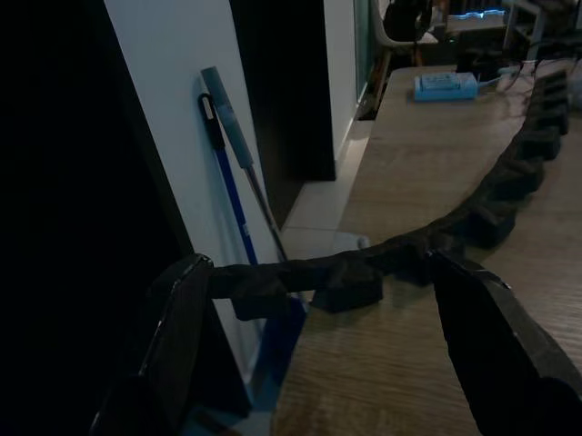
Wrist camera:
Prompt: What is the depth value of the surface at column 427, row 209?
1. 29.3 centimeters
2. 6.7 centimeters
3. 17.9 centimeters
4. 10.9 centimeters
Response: 1

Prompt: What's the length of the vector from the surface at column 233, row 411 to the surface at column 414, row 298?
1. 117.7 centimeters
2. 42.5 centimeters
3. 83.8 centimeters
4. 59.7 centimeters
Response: 3

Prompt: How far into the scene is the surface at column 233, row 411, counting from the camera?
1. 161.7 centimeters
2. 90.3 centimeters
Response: 2

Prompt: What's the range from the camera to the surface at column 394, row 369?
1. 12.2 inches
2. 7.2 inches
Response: 2

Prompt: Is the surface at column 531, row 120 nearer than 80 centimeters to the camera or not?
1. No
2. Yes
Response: 2

